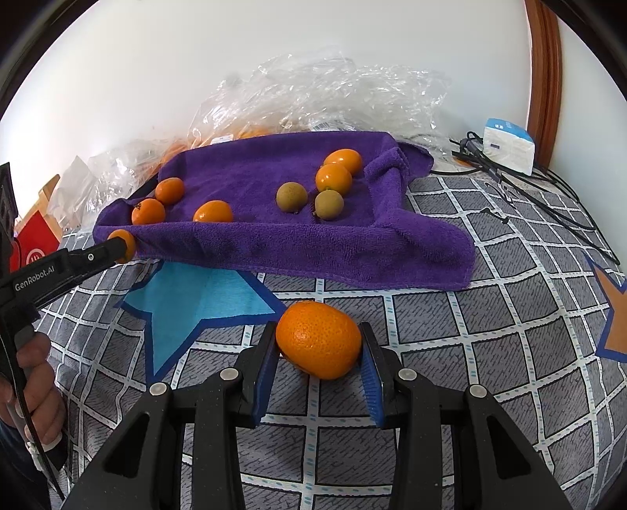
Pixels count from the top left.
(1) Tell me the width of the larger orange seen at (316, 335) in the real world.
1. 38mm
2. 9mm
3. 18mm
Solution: 1
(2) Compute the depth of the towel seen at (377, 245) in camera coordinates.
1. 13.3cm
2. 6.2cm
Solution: 1
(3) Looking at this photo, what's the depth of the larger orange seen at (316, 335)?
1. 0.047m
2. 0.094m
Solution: 2
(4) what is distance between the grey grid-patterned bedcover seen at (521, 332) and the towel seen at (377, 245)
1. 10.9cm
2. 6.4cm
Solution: 1
